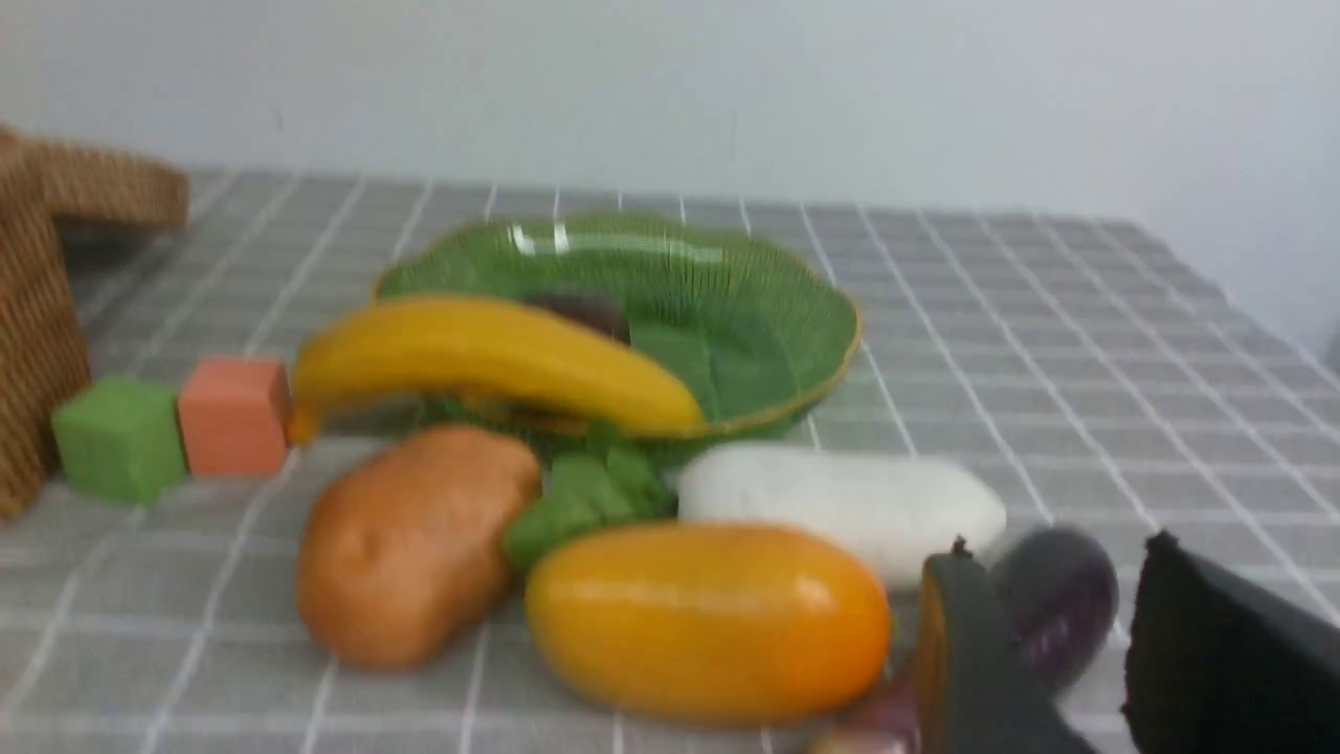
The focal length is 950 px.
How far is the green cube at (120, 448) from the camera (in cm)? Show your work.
Real size: about 5.5 cm
Edges: (109, 376), (129, 502)
Size in the image = sqrt((129 - 109)^2 + (502 - 376)^2) = 128 px
Distance = focal length * real size / size in the image = 950 * 5.5 / 128 = 40.8 cm
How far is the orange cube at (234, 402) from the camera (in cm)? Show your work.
Real size: about 5.2 cm
Edges: (234, 357), (234, 475)
Size in the image = 475 - 357 = 118 px
Distance = focal length * real size / size in the image = 950 * 5.2 / 118 = 41.9 cm
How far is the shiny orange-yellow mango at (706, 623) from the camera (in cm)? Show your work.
Real size: about 11.5 cm
Edges: (528, 618), (892, 629)
Size in the image = sqrt((892 - 528)^2 + (629 - 618)^2) = 364 px
Distance = focal length * real size / size in the image = 950 * 11.5 / 364 = 30.0 cm
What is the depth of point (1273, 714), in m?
0.089
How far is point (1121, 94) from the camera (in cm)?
74.5
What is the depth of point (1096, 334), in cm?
59.6
